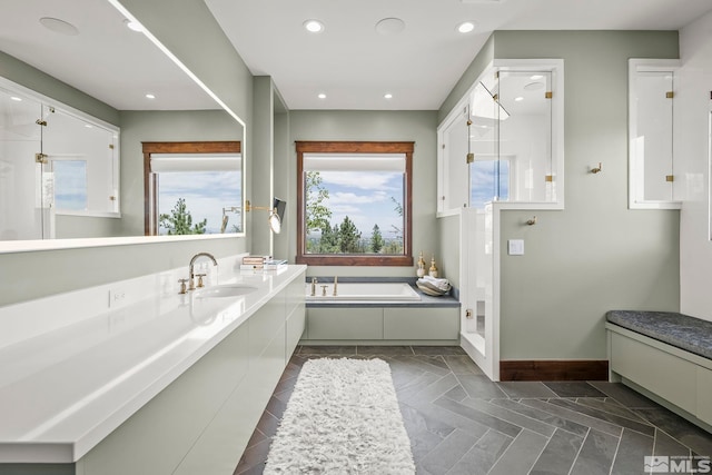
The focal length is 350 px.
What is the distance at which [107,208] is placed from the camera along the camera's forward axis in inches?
59.9

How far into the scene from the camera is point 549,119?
2783 millimetres

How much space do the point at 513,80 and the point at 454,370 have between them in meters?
2.40

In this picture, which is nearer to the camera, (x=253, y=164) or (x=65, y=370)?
(x=65, y=370)

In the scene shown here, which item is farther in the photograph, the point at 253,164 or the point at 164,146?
the point at 253,164

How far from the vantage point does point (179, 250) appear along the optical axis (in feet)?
7.17

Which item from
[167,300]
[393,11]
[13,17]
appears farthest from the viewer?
[393,11]

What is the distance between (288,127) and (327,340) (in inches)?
103

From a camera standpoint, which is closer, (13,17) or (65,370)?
(65,370)

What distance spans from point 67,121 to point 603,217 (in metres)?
3.32

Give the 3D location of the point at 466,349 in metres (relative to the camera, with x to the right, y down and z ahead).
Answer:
(1.05, 1.06, 3.32)

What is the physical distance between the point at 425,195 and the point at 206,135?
2832 millimetres

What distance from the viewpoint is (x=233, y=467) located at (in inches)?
56.9

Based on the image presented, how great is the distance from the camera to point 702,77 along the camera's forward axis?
8.29 feet

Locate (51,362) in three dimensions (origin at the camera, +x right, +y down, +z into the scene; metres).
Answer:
(-0.82, 0.34, 0.94)

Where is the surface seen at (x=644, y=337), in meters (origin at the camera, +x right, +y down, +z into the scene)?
(1.95, 0.68, 2.36)

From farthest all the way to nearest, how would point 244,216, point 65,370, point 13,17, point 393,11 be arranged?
point 244,216, point 393,11, point 13,17, point 65,370

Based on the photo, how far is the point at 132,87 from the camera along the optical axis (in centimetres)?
165

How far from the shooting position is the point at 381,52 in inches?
118

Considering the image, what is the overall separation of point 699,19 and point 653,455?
2977 mm

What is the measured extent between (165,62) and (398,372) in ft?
8.72

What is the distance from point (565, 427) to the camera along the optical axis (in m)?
2.07

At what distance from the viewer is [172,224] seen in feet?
6.83
